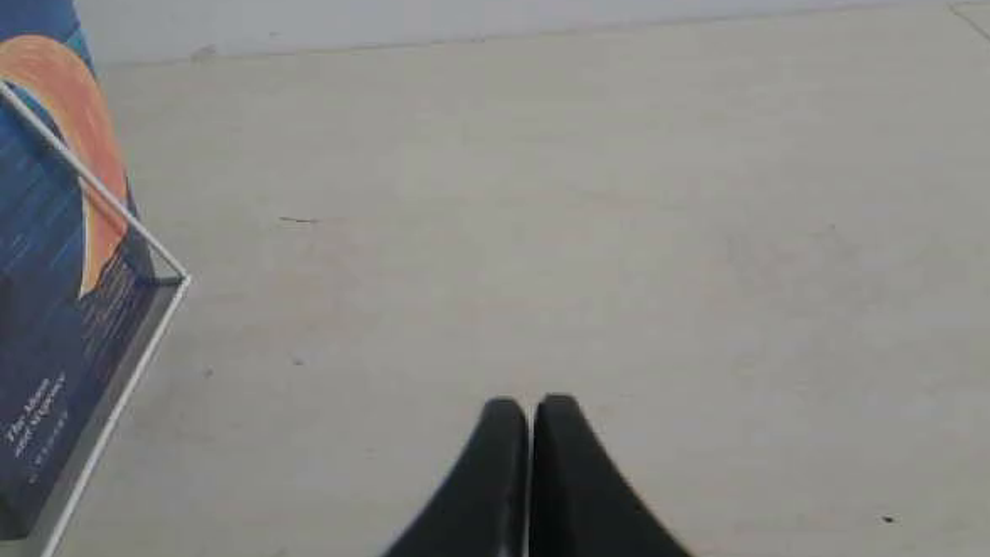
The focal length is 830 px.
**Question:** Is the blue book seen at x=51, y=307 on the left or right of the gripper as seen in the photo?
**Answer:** left

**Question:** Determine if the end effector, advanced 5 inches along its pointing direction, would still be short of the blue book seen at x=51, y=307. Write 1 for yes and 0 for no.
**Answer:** 1

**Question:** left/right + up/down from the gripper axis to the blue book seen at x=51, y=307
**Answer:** 7.3 inches left, then 2.7 inches down

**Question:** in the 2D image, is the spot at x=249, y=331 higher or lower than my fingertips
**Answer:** higher

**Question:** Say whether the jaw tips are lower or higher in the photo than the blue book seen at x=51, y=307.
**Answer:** lower

